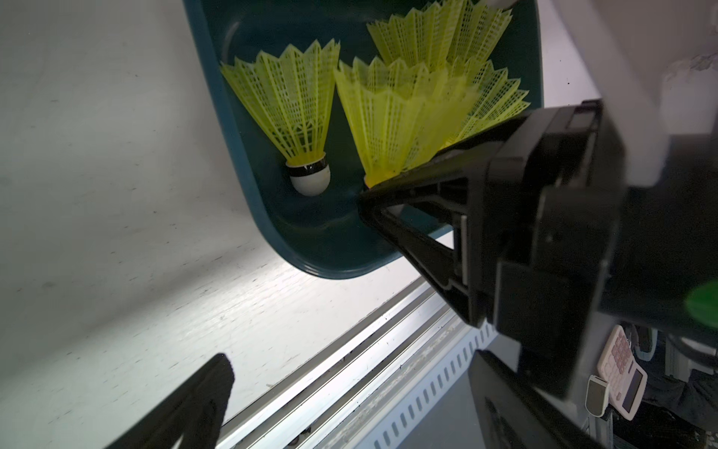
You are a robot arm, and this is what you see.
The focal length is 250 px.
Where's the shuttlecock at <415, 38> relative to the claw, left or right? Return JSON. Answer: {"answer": "right"}
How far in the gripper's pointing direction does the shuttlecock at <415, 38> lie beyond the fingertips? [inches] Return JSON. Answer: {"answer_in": 5.9}
